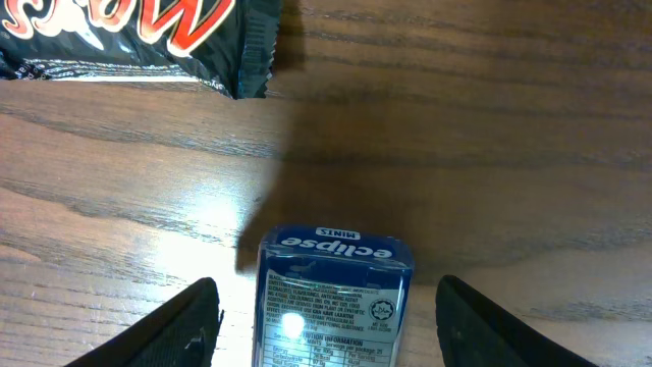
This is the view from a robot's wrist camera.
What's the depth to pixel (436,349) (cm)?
10.9 centimeters or so.

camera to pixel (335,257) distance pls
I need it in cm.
It's roughly 8.1 centimeters from the lens.

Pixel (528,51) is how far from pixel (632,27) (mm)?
About 26 millimeters apart.

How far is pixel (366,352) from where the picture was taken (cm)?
Approximately 8.4 centimeters.

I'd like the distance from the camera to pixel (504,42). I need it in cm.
It's about 8.8 centimeters away.

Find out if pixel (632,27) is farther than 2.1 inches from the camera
Yes

